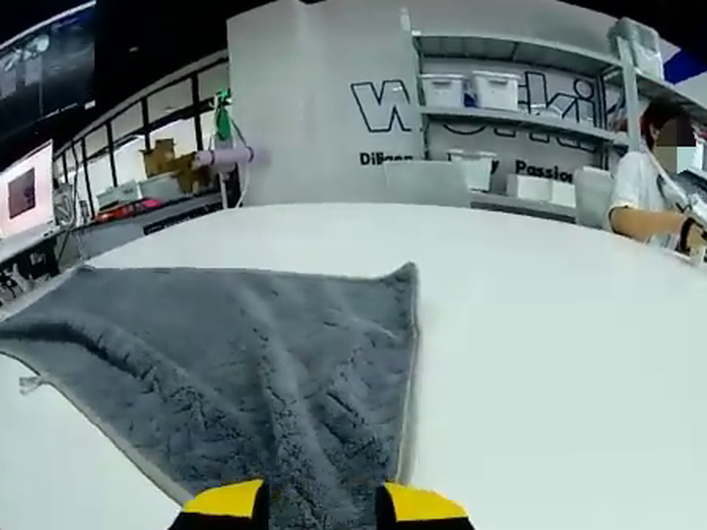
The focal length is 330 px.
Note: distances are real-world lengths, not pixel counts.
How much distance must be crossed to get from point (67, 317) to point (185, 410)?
27.3cm

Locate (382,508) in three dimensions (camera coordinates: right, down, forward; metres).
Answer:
(0.011, 0.074, 0.082)

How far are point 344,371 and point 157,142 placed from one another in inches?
123.68

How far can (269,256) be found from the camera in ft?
1.795

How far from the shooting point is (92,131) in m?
3.814

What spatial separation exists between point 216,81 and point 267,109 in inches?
49.53

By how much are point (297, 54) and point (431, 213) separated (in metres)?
2.321

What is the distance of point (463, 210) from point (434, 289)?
0.699 m

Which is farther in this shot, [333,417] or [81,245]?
[81,245]

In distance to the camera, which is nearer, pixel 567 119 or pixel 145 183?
pixel 567 119

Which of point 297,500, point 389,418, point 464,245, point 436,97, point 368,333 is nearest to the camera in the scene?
point 297,500

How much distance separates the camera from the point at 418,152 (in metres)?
2.535

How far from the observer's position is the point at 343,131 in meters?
2.630

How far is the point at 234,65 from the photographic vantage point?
247.6cm

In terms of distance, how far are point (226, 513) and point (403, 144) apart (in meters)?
2.736

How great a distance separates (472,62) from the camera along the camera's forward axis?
2.118 metres

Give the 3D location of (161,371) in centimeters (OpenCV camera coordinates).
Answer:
(-13.9, 7.3, 20.4)

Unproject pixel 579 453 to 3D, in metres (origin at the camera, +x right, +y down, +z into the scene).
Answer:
(0.142, 0.104, 0.143)

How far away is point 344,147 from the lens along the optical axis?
267.7cm

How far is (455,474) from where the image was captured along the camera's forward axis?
14.4 centimetres

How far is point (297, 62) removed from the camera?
2422mm

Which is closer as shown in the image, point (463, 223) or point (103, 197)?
point (463, 223)

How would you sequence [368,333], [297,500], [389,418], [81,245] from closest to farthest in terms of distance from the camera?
[297,500] < [389,418] < [368,333] < [81,245]
